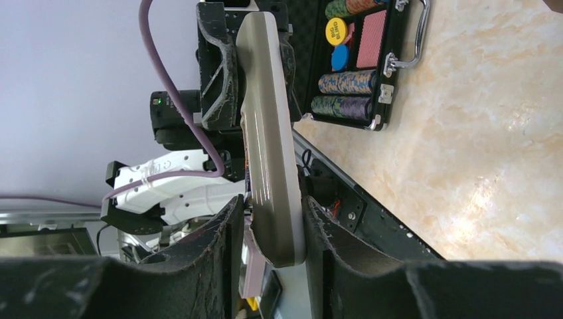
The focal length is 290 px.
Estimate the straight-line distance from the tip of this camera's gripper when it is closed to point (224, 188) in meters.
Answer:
0.359

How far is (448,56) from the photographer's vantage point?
38.0 centimetres

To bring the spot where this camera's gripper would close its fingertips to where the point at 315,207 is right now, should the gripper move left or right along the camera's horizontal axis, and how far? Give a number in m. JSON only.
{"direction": "right", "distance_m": 0.018}

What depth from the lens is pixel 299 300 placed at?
27.56 inches

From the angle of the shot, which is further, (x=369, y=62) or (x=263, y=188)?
(x=369, y=62)

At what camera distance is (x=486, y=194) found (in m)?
0.329

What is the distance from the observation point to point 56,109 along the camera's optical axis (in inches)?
24.20

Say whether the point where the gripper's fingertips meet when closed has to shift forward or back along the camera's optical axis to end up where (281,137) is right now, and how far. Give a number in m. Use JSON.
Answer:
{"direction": "back", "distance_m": 0.024}

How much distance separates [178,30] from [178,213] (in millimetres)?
408

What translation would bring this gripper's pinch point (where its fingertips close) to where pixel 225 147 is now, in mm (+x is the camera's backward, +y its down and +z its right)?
(-188, -37, -62)

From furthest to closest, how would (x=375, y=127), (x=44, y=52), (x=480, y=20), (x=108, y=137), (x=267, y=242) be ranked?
(x=108, y=137) → (x=44, y=52) → (x=375, y=127) → (x=480, y=20) → (x=267, y=242)

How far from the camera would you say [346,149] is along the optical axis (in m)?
0.573

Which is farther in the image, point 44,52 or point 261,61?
point 44,52

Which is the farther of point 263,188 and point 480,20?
point 480,20

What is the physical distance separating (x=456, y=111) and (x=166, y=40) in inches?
23.02

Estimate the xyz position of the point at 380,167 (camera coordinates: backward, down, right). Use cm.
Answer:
(-48.5, 1.1, 16.7)

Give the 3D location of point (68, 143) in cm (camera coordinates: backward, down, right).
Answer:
(-65.0, -4.0, -48.7)

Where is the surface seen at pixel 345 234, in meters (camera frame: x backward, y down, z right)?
(-0.094, 0.024, 0.021)

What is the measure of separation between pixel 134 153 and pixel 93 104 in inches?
5.50

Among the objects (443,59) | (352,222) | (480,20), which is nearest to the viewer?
(480,20)

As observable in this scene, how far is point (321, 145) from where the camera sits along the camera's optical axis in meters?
0.660

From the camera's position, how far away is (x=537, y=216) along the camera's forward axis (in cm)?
28.4

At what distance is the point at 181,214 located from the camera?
49.1cm

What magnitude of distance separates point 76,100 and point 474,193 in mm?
753

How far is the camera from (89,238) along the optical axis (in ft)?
2.308

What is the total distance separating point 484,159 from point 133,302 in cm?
39.1

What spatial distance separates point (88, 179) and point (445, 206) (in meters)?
0.761
